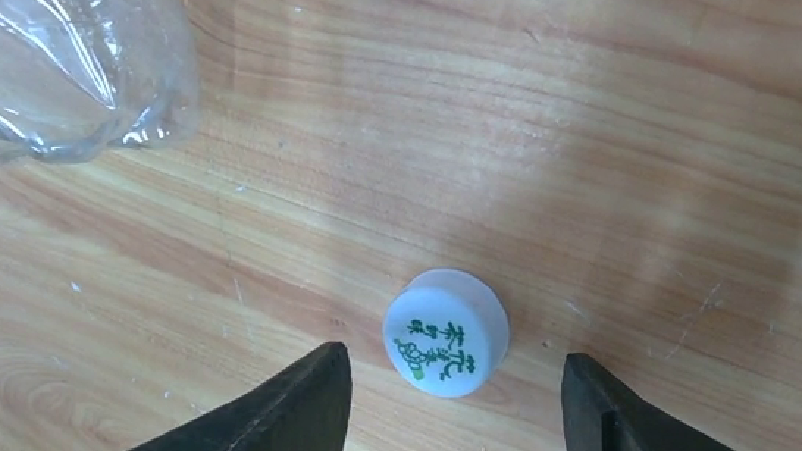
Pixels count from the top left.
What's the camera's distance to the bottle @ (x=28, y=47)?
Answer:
11.7 cm
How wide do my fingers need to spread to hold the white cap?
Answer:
2.9 cm
